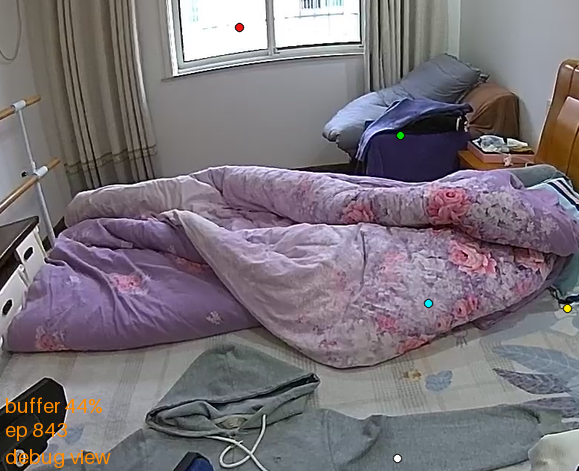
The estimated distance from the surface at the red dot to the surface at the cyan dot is 2974 mm.
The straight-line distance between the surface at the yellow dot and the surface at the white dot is 666 mm.
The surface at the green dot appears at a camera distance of 2356 mm.
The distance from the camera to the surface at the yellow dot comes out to 1051 mm.
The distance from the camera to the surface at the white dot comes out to 747 mm.
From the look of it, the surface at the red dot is 3272 mm from the camera.
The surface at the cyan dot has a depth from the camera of 985 mm.
